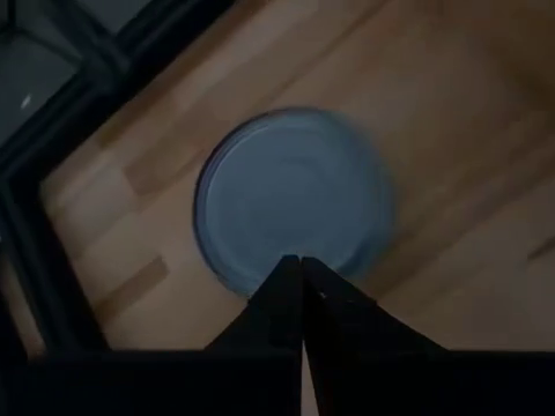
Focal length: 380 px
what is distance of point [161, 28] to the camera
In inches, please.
8.5 inches
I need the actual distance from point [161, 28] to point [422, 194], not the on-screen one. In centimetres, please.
17.2 centimetres
